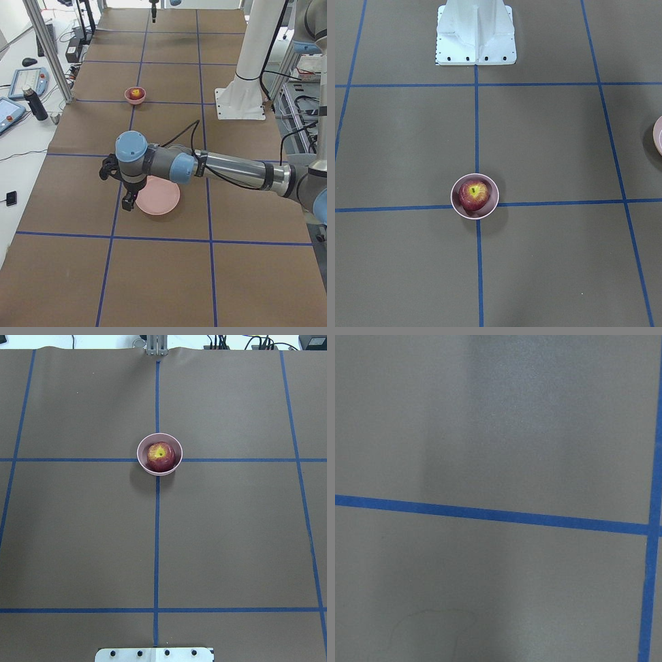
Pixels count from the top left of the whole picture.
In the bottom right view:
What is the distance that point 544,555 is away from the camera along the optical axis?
298 millimetres

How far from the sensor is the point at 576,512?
299mm

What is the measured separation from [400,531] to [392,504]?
0.028 metres

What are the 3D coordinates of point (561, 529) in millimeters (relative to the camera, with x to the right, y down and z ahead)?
(60, 29, 299)

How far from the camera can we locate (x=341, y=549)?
0.986 ft

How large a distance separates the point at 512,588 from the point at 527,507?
0.255 feet

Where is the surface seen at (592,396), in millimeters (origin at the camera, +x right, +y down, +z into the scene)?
(90, -98, 303)

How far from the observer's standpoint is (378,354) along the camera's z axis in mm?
308

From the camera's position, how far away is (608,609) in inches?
11.61

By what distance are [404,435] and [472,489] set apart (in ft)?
0.283

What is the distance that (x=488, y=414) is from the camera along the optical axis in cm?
30.4

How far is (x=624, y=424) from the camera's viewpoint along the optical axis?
0.990 feet

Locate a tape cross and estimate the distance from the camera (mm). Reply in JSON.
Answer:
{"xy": [653, 529], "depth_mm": 297}

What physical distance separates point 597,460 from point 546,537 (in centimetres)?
8.7

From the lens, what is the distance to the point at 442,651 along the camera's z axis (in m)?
0.295
